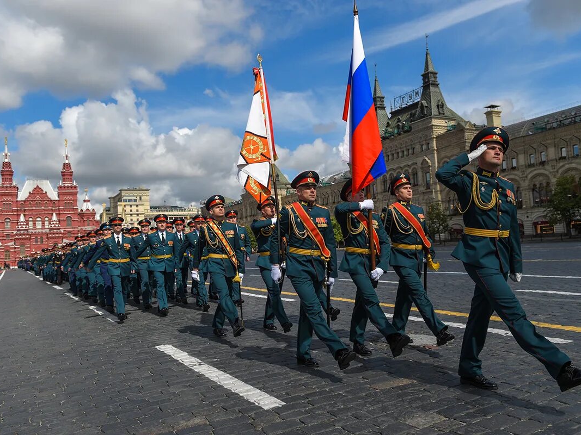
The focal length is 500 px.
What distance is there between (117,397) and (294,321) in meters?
4.16

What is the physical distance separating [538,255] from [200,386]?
20986 millimetres

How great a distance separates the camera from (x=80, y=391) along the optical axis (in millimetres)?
5269

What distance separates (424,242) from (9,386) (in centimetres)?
516

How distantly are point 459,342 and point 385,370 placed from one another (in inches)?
57.1

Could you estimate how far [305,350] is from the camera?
5.60 metres

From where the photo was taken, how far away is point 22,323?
11000mm

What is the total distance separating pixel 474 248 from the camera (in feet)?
14.7

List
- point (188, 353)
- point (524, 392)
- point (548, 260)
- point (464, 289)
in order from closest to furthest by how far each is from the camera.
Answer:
point (524, 392), point (188, 353), point (464, 289), point (548, 260)

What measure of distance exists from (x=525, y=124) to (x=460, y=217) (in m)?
12.0

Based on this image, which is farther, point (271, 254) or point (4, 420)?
point (271, 254)

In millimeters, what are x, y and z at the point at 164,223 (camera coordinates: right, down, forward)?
(-3058, 139, 12160)

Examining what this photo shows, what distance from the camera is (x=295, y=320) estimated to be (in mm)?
8806

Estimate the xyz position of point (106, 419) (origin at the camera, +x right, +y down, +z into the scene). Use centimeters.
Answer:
(-158, 175, 433)

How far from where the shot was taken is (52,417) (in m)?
4.50

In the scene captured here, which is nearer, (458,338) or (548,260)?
(458,338)

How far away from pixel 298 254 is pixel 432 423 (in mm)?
2417

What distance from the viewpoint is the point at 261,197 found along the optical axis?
354 inches

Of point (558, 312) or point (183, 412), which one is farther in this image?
point (558, 312)

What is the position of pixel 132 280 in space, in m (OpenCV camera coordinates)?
(-4.30, 1.72, 13.63)

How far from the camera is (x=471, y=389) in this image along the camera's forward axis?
4.44 m

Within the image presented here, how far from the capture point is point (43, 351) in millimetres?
7594

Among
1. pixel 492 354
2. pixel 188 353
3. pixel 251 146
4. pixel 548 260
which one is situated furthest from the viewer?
pixel 548 260
